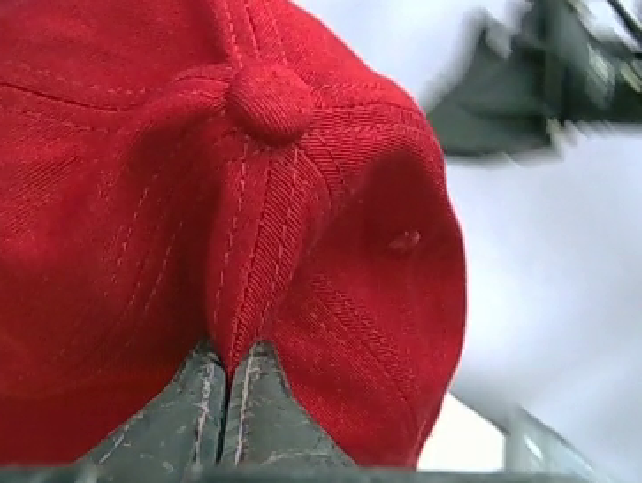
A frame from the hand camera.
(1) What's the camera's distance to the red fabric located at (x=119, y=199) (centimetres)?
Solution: Close to 12.6 cm.
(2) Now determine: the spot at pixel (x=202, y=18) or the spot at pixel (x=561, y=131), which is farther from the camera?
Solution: The more distant is the spot at pixel (x=561, y=131).
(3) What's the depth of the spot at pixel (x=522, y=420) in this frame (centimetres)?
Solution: 92.8 cm.
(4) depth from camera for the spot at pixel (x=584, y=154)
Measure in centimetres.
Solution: 75.7 cm or so.
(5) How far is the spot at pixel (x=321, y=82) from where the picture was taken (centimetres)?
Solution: The depth is 13.4 cm.
